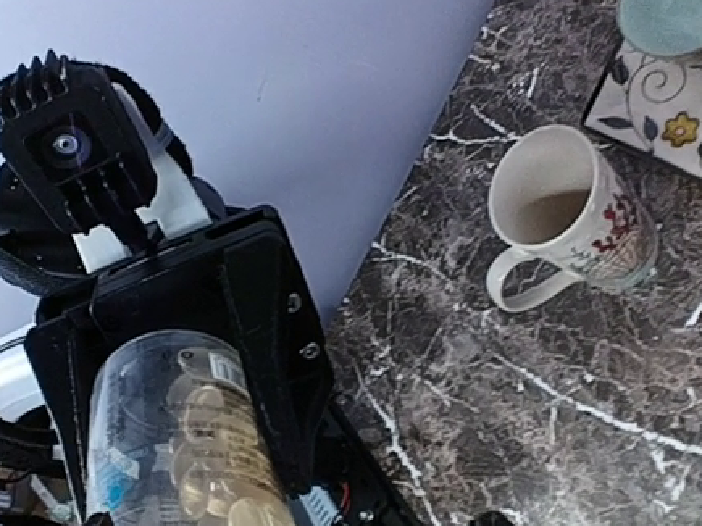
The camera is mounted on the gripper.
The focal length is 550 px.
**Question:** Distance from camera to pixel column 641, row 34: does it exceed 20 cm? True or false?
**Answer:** True.

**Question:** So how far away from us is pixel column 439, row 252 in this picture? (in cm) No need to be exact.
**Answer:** 63 cm.

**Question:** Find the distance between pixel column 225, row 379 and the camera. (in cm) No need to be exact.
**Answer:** 14 cm.

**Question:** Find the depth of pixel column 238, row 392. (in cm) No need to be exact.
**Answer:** 14 cm.

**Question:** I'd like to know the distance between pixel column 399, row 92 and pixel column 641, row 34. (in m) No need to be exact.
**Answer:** 0.36 m.

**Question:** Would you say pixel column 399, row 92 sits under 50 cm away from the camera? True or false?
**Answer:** False.

